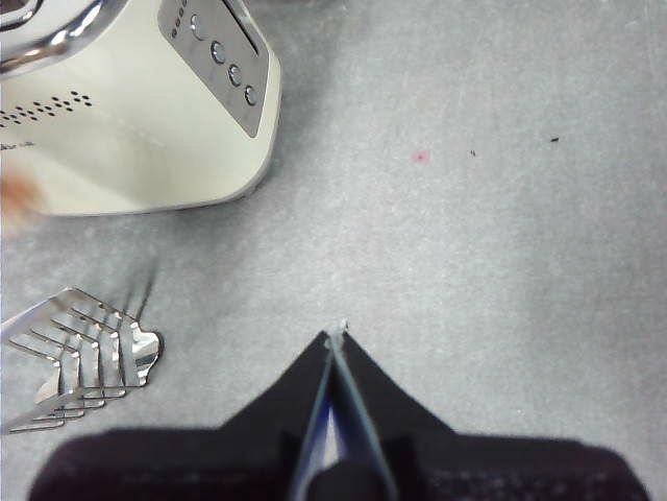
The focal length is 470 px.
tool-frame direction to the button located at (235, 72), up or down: up
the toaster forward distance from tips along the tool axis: 6.3 inches
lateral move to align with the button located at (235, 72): left by 2.8 inches
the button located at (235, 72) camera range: 12.4 inches
